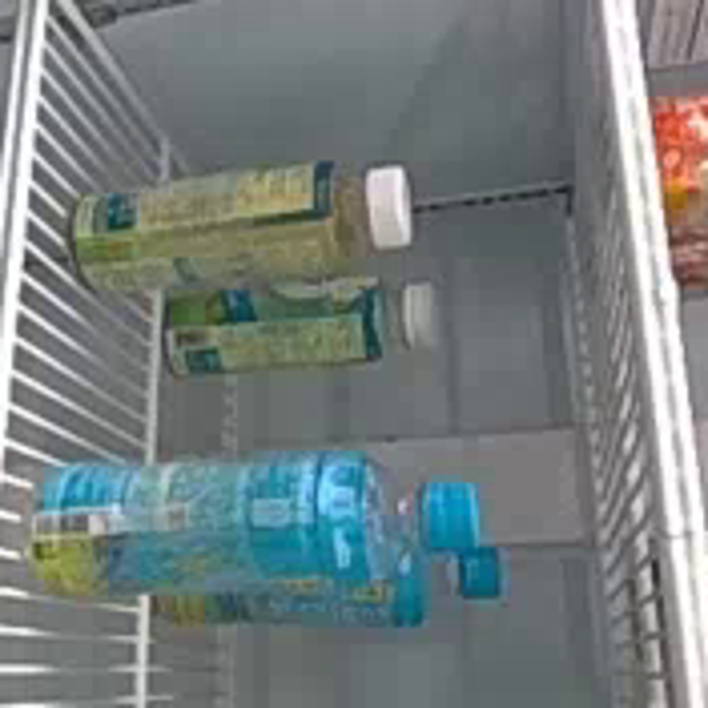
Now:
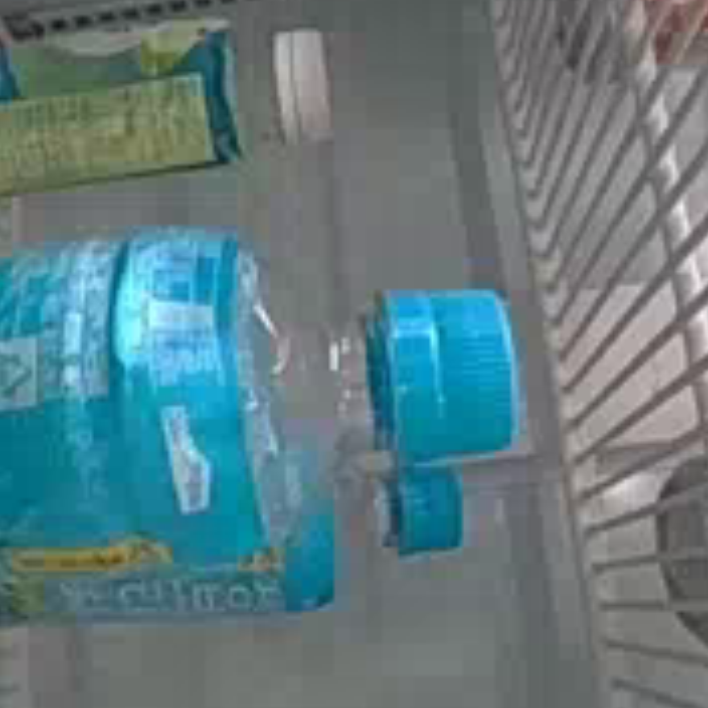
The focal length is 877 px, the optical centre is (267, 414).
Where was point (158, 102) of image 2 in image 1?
[335, 328]
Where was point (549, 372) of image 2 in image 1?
[591, 484]
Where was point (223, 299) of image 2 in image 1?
[359, 485]
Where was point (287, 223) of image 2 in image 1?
[420, 367]
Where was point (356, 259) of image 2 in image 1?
[465, 394]
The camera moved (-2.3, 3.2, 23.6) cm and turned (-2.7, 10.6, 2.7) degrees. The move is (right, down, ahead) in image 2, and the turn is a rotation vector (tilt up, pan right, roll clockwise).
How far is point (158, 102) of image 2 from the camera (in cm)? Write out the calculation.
Same point in image 1: (335, 328)
Lens distortion: small
With the camera's turn undone = (335, 328) rotated by (2.7, -10.6, -2.7) degrees = (167, 286)
Shift in y = 286 - 102 = 184 px
Pixels from centre = 286 - 414 = -128 px
Depth = (focal length · move down - pixels from centre · move ahead) / shift = (877 · 3.2 - (-128) · 23.6) / 184 = (2806.4 - (-3020.8)) / 184 = 5827.2 / 184 = 31.7 cm
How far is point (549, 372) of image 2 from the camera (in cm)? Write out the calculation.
Same point in image 1: (591, 484)
Lens distortion: small
With the camera's turn undone = (591, 484) rotated by (2.7, -10.6, -2.7) degrees = (418, 429)
Shift in x = 418 - 549 = -131 px
Pixels from centre = 418 - 267 = 151 px
Depth = (focal length · move right - pixels from centre · move ahead) / shift = (877 · (-2.3) - 151 · 23.6) / (-131) = (-2017.1 - 3563.6) / (-131) = -5580.7 / (-131) = 42.6 cm
